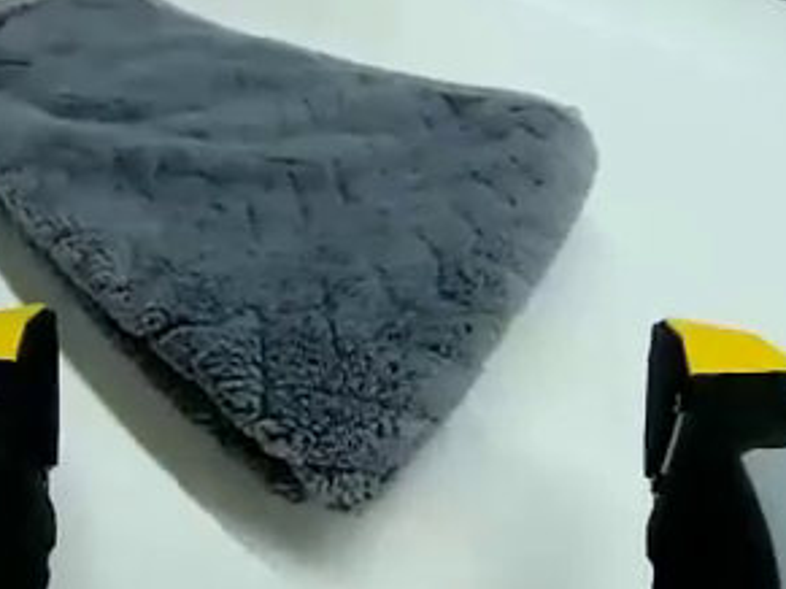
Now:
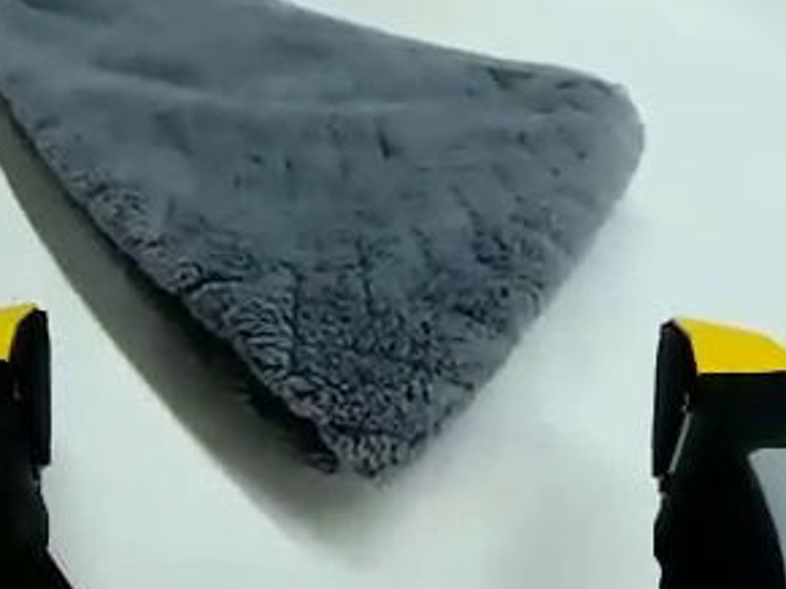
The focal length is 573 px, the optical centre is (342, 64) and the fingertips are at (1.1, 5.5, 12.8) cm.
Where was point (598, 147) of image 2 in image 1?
[553, 173]
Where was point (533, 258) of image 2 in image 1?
[496, 292]
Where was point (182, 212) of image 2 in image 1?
[146, 255]
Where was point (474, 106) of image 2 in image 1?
[429, 134]
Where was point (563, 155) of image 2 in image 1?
[519, 183]
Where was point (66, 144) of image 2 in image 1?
[27, 188]
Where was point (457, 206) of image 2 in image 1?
[418, 240]
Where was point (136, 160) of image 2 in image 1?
[98, 204]
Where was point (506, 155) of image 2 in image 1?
[463, 185]
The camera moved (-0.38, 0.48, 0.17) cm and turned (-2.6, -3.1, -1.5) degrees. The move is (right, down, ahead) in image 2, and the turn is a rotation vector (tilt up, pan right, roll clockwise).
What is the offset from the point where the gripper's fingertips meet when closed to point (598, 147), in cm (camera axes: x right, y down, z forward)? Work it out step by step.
In image 1: (553, 173)
Lens distortion: too large to triangulate
Depth ≈ 17.4 cm
Right of the camera ≈ 8.4 cm
Down from the camera ≈ 2.7 cm
From the fingertips = (right, down, depth) - fingertips = (8.4, 2.7, 17.4) - (1.1, 5.5, 12.8) = (7.3, -2.8, 4.6) cm
Would closing now pinch that exact spot? no
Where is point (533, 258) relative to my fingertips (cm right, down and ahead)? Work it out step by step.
In image 1: (496, 292)
Lens distortion: too large to triangulate
Depth ≈ 13.1 cm
Right of the camera ≈ 4.8 cm
Down from the camera ≈ 4.8 cm
From the fingertips = (right, down, depth) - fingertips = (4.8, 4.8, 13.1) - (1.1, 5.5, 12.8) = (3.7, -0.7, 0.3) cm
Would closing now pinch that exact spot? maybe
